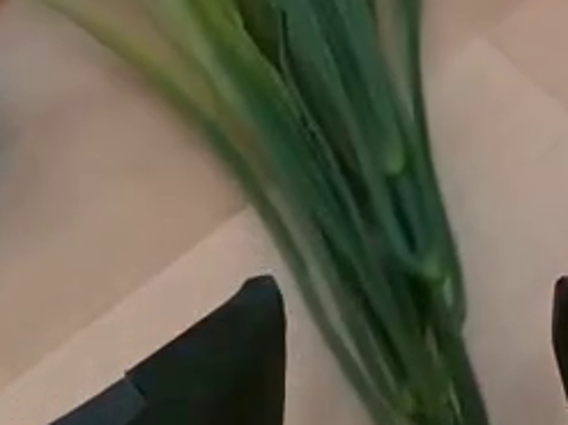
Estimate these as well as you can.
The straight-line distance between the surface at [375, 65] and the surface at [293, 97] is 1.8 centimeters.
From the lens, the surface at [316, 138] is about 14.8 centimeters away.
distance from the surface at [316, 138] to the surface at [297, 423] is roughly 5.4 centimeters
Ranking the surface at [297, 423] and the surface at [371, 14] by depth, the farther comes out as the surface at [371, 14].
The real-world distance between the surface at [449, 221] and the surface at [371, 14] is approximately 5.0 centimeters.
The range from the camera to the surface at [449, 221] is 14.4 centimeters.
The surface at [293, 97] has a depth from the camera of 15.0 centimeters.
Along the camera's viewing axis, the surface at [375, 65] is 15.1 centimeters out.
